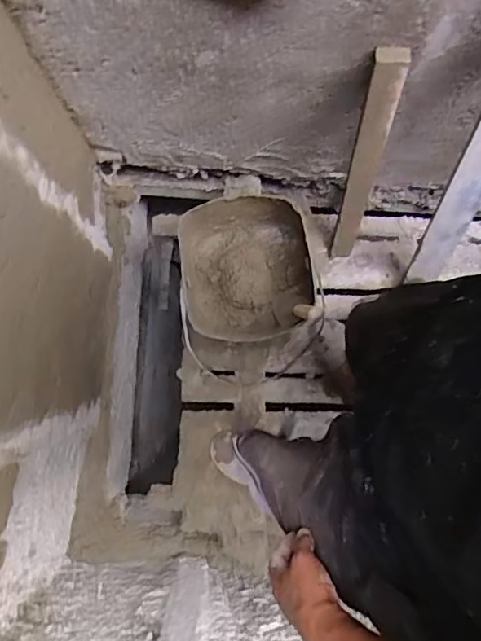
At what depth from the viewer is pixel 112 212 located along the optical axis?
1585mm

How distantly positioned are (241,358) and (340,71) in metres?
0.74

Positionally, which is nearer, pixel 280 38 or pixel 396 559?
pixel 396 559

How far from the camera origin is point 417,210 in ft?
5.55

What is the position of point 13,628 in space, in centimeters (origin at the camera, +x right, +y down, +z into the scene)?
(-43.2, 57.6, 103.6)

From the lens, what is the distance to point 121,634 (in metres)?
1.06

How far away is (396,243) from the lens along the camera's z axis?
145.0cm

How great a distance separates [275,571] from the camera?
0.61 meters

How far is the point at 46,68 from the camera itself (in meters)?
0.96

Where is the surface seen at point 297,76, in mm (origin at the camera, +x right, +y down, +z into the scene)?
(108, -475, 980)

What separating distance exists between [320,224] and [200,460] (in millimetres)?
697

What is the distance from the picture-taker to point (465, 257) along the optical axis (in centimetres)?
143.5

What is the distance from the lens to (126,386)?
1707 mm

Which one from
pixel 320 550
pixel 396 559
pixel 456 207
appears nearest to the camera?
pixel 396 559

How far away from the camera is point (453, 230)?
3.805 feet

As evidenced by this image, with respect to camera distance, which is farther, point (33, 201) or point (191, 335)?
point (191, 335)

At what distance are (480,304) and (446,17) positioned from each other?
685mm

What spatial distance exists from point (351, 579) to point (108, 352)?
1.24 meters

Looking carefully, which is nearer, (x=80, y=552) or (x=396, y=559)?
(x=396, y=559)

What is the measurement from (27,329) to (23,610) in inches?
22.62

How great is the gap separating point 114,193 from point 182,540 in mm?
1011

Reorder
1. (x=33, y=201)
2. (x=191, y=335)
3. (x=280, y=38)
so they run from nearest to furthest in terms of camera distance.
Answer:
(x=280, y=38) → (x=33, y=201) → (x=191, y=335)

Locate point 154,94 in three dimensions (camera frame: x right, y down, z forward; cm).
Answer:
(-17.8, -47.1, 104.2)
